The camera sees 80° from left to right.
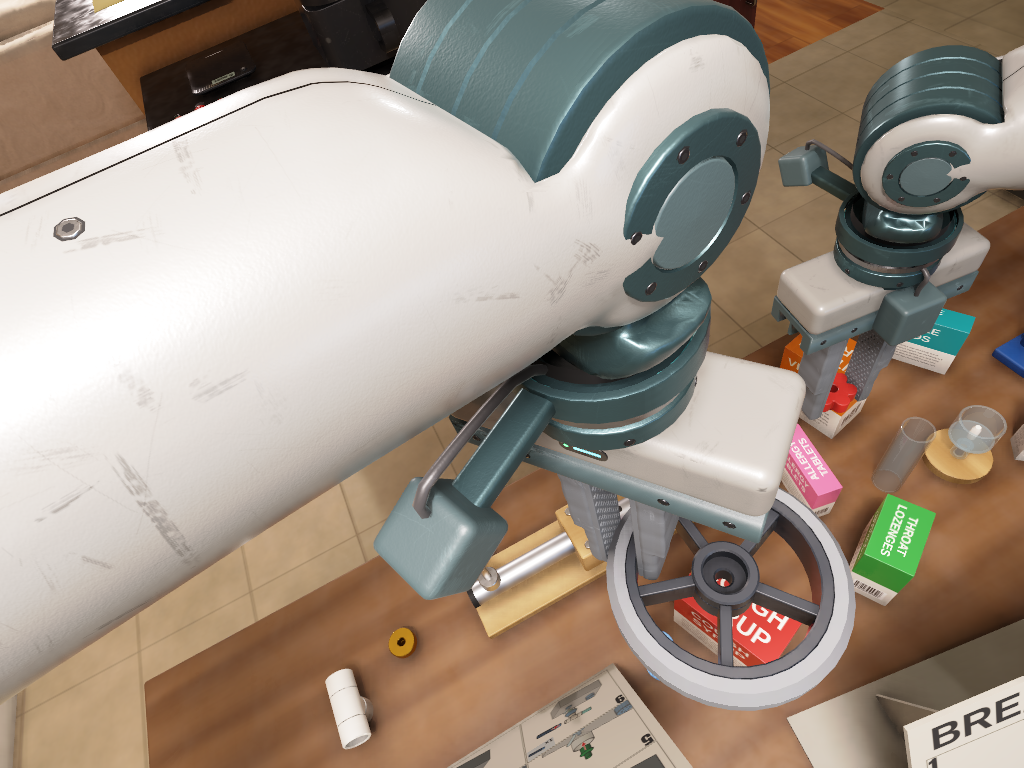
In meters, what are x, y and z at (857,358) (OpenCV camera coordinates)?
(0.298, -0.022, 0.523)

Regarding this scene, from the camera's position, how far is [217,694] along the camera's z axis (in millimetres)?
687

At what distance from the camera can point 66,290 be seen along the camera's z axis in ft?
0.268

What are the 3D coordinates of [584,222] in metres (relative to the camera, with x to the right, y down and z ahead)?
(0.013, -0.029, 0.108)

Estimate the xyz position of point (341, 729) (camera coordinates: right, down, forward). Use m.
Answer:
(-0.167, 0.339, 0.596)

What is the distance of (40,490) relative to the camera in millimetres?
80

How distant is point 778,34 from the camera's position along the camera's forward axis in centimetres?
283.1

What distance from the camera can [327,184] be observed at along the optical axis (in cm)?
9.2

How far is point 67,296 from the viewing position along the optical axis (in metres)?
0.081

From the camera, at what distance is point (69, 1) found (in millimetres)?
1695

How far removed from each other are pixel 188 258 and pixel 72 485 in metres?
0.034

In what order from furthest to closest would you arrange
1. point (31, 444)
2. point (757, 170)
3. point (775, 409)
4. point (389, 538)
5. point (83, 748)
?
point (83, 748)
point (775, 409)
point (389, 538)
point (757, 170)
point (31, 444)

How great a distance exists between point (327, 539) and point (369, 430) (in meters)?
1.782

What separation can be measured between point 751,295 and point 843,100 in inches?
44.72

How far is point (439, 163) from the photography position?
0.318 ft

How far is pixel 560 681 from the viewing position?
24.54 inches

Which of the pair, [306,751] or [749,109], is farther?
[306,751]

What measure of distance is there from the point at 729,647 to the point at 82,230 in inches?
12.29

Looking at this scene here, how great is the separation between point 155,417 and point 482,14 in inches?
3.81

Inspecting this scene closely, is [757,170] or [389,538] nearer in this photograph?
[757,170]

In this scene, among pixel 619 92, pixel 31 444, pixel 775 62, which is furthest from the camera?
pixel 775 62

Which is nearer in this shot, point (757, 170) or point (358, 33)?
point (757, 170)

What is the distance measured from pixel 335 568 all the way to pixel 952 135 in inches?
66.55
